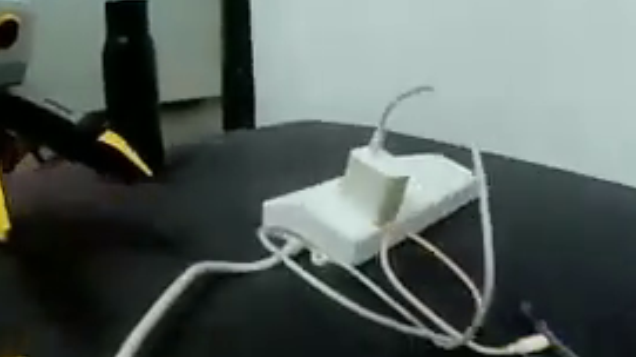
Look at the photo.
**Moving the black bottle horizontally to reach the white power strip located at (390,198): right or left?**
Right.

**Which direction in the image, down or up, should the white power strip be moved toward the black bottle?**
Up.

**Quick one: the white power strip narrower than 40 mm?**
No.

